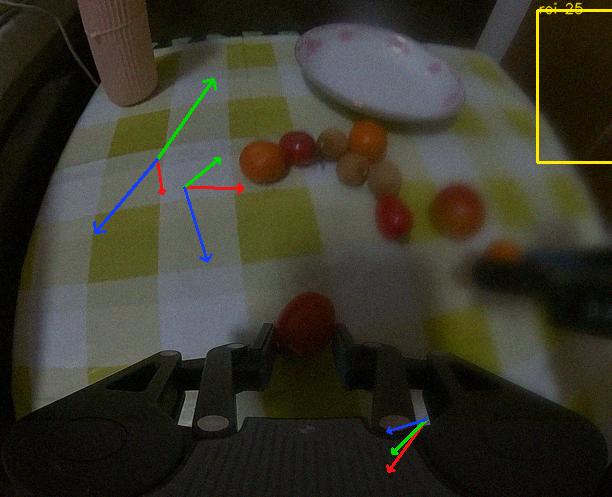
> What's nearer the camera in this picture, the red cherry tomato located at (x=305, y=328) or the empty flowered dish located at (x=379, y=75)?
The red cherry tomato.
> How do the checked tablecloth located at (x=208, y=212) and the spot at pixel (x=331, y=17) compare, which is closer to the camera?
The checked tablecloth located at (x=208, y=212).
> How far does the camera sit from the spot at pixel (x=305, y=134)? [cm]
Around 22.2 centimetres.
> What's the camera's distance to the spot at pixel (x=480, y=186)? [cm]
Around 25.1 centimetres.
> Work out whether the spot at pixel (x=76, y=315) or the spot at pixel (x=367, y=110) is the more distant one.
The spot at pixel (x=367, y=110).
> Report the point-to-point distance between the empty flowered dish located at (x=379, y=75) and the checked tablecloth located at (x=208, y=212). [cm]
Around 23.9 centimetres.
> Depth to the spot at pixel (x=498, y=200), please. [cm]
Around 24.7 centimetres.
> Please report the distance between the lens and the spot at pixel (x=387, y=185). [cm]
Around 21.2 centimetres.
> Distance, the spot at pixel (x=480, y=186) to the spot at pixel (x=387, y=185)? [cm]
Around 11.1 centimetres.
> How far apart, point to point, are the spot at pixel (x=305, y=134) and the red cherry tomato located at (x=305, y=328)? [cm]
Around 14.8 centimetres.
